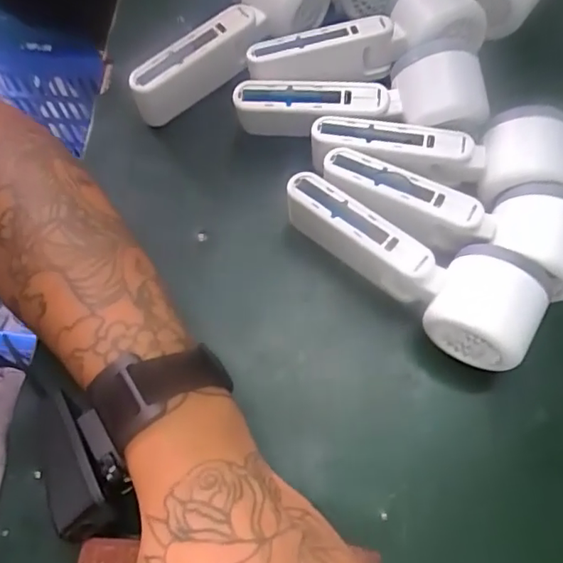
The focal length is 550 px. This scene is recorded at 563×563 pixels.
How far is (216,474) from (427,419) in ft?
0.483

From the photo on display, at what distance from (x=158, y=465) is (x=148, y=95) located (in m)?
0.250

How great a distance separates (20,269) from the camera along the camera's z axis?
0.944 feet

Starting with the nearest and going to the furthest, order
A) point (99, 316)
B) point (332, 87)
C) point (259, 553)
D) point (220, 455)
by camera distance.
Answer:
point (259, 553) < point (220, 455) < point (99, 316) < point (332, 87)

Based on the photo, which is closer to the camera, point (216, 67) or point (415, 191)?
point (415, 191)

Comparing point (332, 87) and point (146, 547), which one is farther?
point (332, 87)

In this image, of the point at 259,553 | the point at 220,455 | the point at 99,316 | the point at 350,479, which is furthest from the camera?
the point at 350,479

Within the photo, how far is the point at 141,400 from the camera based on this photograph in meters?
0.244

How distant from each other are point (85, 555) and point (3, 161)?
20.6cm

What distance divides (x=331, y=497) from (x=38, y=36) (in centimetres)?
78.8

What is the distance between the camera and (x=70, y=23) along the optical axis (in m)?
0.778

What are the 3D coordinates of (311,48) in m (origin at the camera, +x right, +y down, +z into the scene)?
(0.020, -0.158, 0.374)

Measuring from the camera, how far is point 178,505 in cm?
22.8

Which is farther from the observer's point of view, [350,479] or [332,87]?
[332,87]

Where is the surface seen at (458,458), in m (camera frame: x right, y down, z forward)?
(0.103, 0.103, 0.321)

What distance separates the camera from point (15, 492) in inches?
11.94

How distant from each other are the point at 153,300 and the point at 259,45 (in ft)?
0.651

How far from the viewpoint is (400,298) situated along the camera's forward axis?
34.3 cm

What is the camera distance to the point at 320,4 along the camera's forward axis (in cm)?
39.6

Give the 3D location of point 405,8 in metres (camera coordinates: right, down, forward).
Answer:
(0.085, -0.188, 0.380)

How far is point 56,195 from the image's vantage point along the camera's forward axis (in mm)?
296

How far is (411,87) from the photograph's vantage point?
0.361 meters

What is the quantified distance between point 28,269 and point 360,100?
22.5 centimetres
